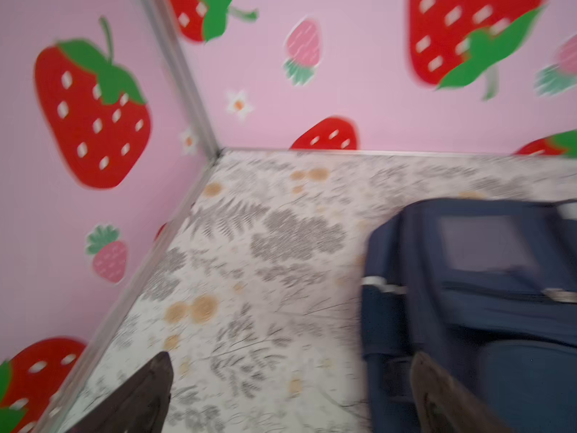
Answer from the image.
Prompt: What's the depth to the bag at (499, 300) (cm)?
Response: 22.0 centimetres

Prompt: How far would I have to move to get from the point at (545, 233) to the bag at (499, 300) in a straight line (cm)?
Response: 10.7 centimetres

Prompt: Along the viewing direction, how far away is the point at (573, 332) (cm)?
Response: 19.0 centimetres

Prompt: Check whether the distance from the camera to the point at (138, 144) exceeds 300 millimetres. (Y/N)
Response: Y

